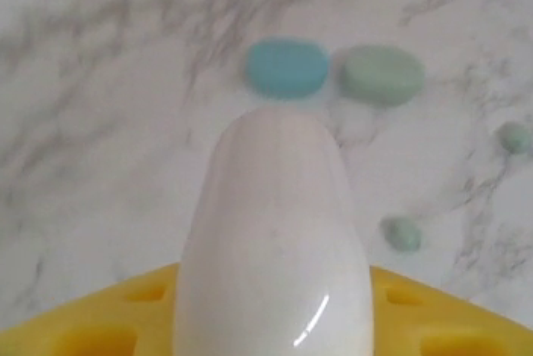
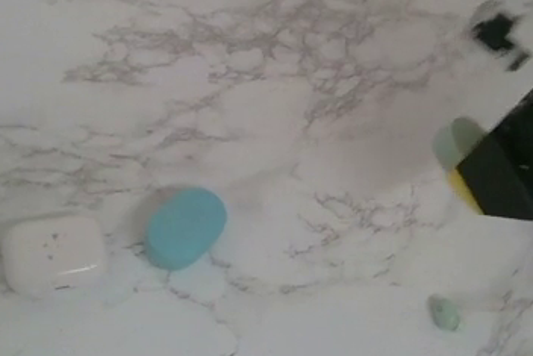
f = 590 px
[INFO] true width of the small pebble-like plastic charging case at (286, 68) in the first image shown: 2.4 inches
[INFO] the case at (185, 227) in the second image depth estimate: 15.2 inches
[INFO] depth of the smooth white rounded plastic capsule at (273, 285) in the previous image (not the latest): 2.5 inches
